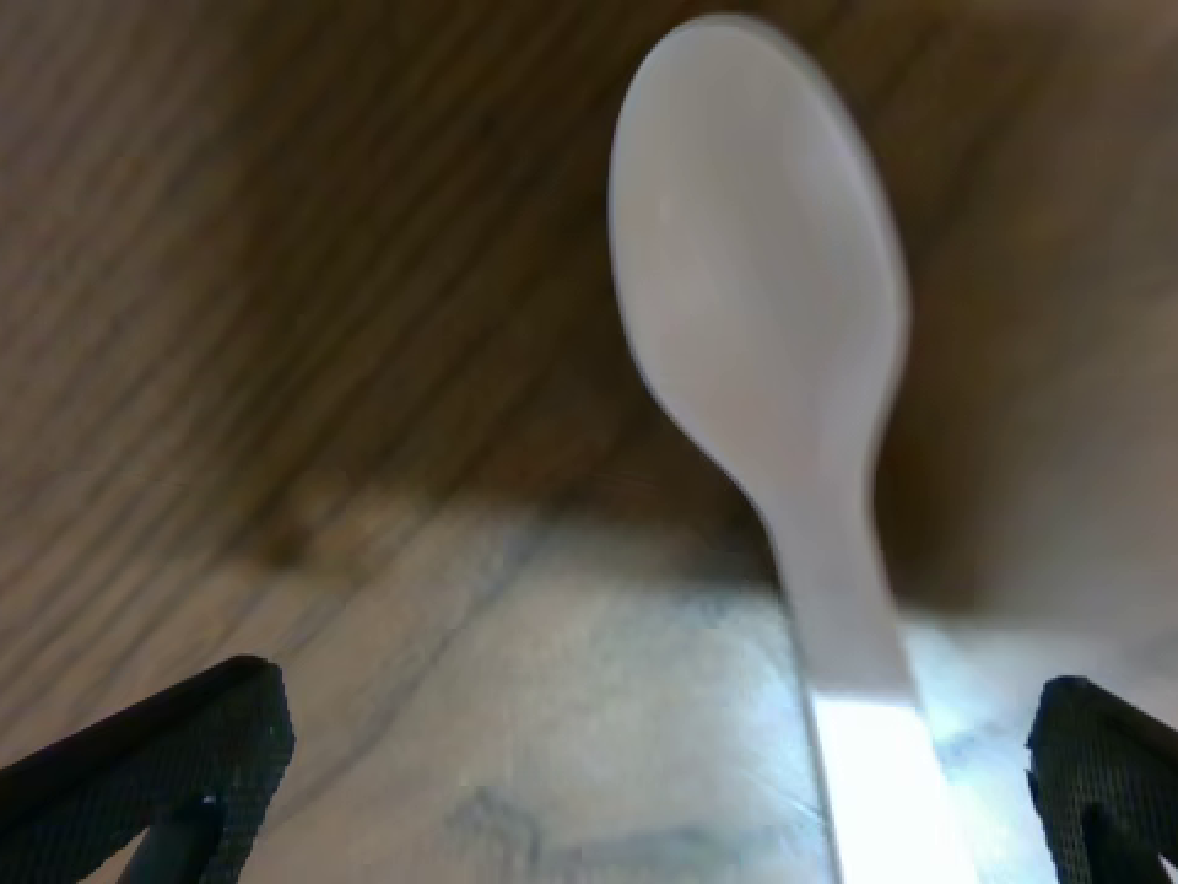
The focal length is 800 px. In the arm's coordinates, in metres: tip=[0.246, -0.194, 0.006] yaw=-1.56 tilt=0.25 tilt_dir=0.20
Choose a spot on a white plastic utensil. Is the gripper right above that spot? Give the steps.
White plastic utensil: at (754, 246)
Going straight down, the gripper lands at: (659, 650)
Offset right in the picture ≈ 0.012 m
Offset up in the picture ≈ 0.057 m
Picture right, in the arm's axes = (cos(yaw), sin(yaw)) = (cos(-1.56), sin(-1.56)) = (0.011, -1.000)
Picture up, in the arm's axes = (-sin(yaw), cos(yaw)) = (1.000, 0.011)
Move = offset right × picture right + offset up × picture up = 0.012 × (0.011, -1.000) + 0.057 × (1.000, 0.011) = (0.057, -0.011) m
Goal = tip + move = (0.246, -0.194) + (0.057, -0.011) = (0.303, -0.205) m
Distance to move = √(0.057² + (-0.011)²) = 0.058 m
Lined up (within 0.02 m)? 0.058 ≥ 0.02, so no
